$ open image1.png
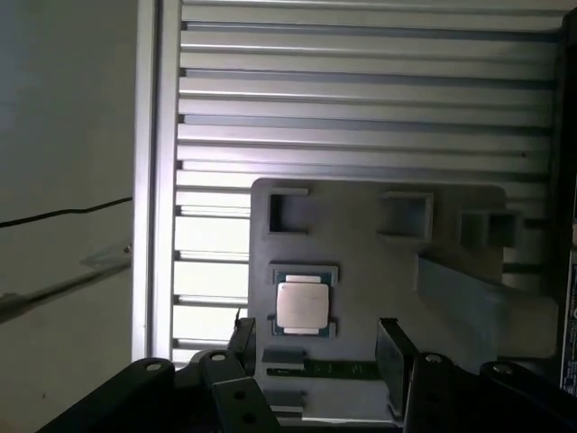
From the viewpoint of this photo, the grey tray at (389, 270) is 305 mm away.
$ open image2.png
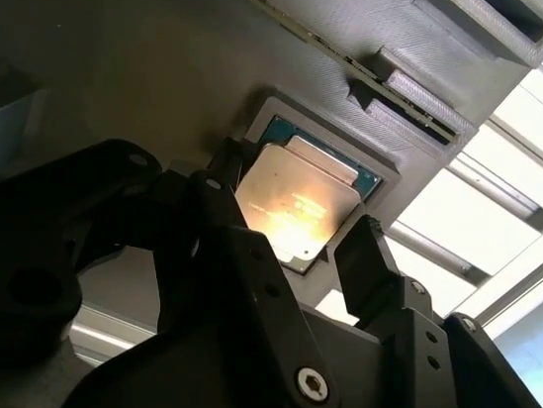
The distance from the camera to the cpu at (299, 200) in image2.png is 147 mm.
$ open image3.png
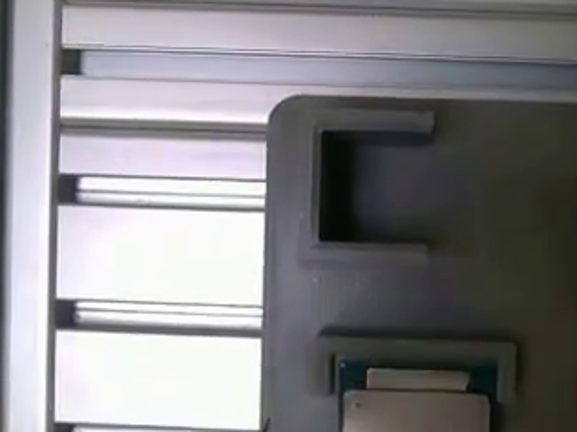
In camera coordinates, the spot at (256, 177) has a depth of 229 mm.
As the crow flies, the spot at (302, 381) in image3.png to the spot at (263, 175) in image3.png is 65 mm.
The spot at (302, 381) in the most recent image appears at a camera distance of 219 mm.
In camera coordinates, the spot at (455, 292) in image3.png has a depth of 213 mm.
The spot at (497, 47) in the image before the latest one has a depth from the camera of 117 mm.
